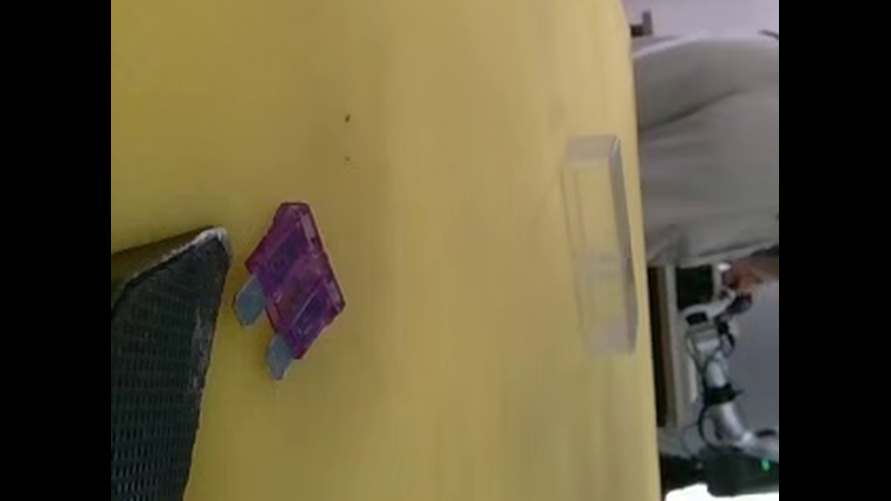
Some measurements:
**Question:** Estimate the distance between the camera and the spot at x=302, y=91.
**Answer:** 135 mm

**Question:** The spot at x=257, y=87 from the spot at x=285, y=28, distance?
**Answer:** 15 mm

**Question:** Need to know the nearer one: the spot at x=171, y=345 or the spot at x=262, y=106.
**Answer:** The spot at x=171, y=345

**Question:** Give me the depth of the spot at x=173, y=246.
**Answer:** 83 mm

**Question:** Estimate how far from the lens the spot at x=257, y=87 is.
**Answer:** 122 mm

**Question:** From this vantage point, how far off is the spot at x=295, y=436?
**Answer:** 122 mm

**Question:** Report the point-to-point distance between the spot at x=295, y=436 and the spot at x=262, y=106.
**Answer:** 49 mm

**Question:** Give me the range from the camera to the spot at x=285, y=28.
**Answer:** 131 mm

